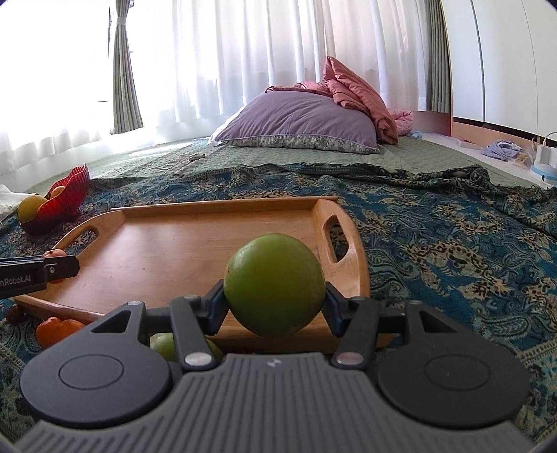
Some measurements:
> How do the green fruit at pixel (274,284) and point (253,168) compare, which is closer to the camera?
The green fruit at pixel (274,284)
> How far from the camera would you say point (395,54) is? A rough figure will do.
132 centimeters
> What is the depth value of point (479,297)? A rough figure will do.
18 centimeters
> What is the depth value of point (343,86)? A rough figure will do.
103 centimeters
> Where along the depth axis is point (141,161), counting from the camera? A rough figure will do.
105 centimeters
